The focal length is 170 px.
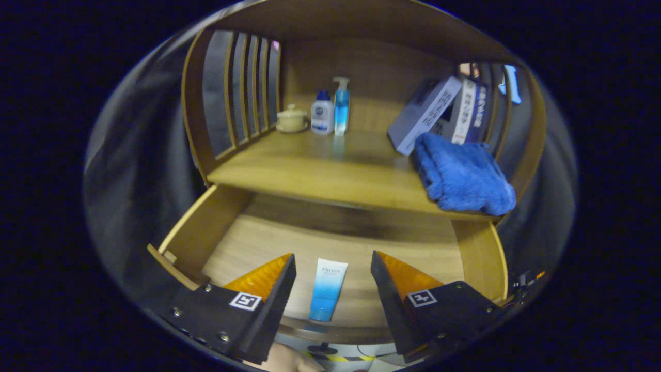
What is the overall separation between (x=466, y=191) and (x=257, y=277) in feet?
0.83

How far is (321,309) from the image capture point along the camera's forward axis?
0.586 feet

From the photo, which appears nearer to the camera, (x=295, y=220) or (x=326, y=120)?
(x=295, y=220)

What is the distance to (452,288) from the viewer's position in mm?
62

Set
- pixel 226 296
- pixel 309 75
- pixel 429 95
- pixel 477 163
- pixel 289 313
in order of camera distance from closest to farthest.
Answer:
pixel 226 296 → pixel 289 313 → pixel 477 163 → pixel 429 95 → pixel 309 75

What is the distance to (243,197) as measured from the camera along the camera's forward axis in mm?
323

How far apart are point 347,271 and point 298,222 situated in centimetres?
13.7

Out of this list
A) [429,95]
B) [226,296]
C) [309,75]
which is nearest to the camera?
[226,296]

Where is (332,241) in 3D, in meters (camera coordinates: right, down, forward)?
(-0.003, 0.096, 0.280)

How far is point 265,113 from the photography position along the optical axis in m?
0.38

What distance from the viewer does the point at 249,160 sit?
288 millimetres

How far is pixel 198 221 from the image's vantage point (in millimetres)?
206

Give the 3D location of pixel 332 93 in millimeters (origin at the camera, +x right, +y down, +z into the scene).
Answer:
(-6, -336, 419)

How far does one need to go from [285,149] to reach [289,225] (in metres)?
0.18

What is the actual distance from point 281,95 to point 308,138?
217 mm

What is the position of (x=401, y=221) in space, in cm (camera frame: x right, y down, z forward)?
(13.3, 6.5, 31.6)

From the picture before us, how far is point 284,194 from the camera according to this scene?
0.739ft

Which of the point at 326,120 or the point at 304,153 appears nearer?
the point at 304,153

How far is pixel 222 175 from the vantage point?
0.24 metres

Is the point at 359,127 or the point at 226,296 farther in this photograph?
the point at 359,127

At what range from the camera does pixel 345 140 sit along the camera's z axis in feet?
1.31

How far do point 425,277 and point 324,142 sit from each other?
36.7 centimetres

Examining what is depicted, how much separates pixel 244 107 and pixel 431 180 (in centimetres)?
39.1
